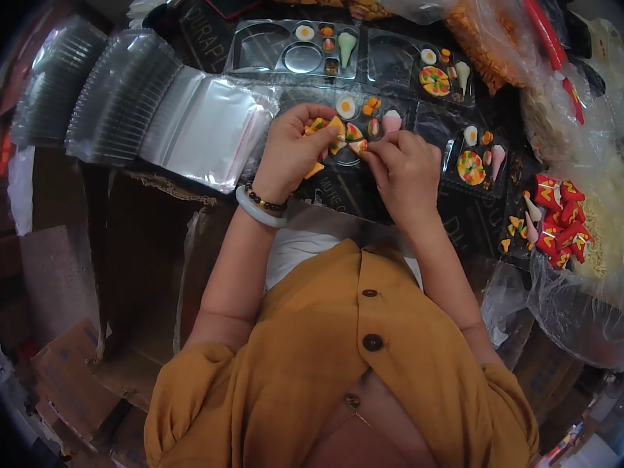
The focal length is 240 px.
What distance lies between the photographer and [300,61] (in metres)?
0.295

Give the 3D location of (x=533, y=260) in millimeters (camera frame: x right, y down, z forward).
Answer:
(472, 57, 348)

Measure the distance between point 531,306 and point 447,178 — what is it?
0.415 metres

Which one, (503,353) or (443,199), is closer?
(443,199)

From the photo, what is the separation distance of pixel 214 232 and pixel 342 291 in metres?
0.211

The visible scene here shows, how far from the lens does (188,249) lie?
12.07 inches

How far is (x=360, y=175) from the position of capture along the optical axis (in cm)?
33.3

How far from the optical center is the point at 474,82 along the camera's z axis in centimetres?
29.7

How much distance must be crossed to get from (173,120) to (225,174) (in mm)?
136

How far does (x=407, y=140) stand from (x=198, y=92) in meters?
0.310

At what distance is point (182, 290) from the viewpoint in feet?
1.082

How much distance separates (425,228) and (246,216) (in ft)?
0.671

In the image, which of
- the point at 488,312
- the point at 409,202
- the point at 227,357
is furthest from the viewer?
the point at 488,312

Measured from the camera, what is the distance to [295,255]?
43.9 centimetres

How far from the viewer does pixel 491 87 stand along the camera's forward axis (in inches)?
11.41

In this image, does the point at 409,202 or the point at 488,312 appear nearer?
the point at 409,202

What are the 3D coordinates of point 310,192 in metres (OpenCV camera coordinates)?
(-0.003, -0.059, 0.338)

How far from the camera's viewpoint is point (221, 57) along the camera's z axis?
0.962ft

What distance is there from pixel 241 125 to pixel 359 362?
330 millimetres

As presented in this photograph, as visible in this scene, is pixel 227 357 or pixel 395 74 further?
pixel 395 74

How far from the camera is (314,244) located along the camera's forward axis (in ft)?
1.417

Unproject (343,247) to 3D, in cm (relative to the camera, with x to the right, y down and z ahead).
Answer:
(5.4, 2.4, 40.9)

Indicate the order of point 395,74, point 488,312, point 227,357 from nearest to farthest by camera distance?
point 227,357, point 395,74, point 488,312
